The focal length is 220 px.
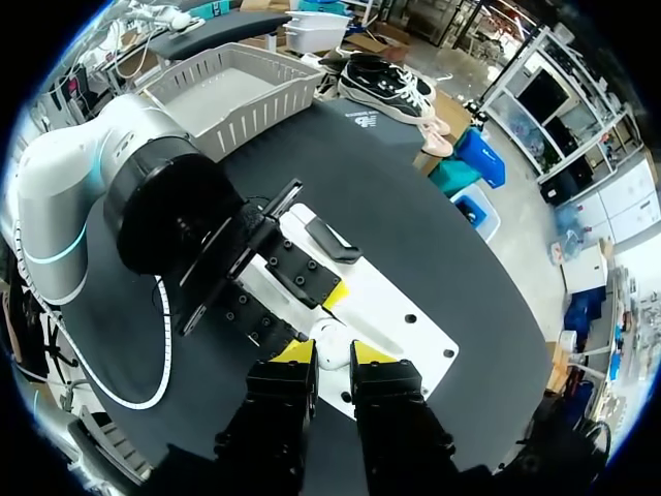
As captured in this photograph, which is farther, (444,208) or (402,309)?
(444,208)

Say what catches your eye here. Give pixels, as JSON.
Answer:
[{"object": "case", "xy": [332, 342]}]

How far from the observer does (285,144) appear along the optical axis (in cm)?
30.1

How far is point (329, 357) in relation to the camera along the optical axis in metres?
0.109

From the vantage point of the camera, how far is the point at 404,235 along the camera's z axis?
0.289 meters

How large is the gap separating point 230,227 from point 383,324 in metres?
0.198

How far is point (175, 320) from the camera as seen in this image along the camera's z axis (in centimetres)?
21.1

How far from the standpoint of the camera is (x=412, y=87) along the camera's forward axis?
45.3cm

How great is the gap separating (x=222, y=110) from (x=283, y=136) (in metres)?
0.165

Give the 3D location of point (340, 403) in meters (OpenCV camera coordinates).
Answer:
(0.006, 0.167, 0.213)

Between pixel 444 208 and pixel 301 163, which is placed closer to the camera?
pixel 301 163

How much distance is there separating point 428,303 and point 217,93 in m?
0.573

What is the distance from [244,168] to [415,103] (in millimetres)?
506

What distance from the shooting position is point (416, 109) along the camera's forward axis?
0.475 m

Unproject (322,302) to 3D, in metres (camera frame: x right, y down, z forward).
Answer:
(-0.007, 0.025, 0.126)

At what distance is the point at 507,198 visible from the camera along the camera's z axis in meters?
1.471

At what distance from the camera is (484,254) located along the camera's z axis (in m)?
0.309

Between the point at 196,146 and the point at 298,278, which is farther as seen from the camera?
the point at 196,146
